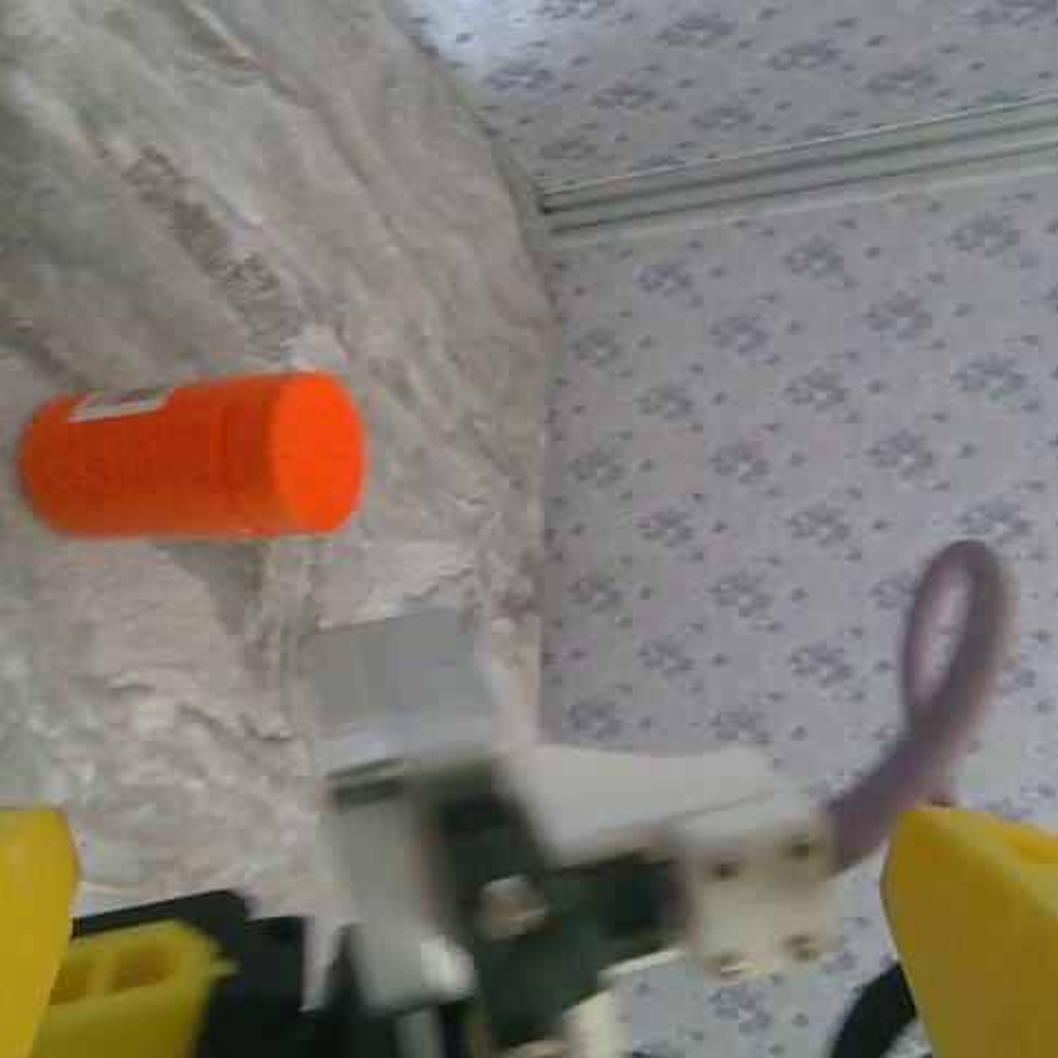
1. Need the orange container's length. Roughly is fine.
119 millimetres
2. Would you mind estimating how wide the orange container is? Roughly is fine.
48 millimetres
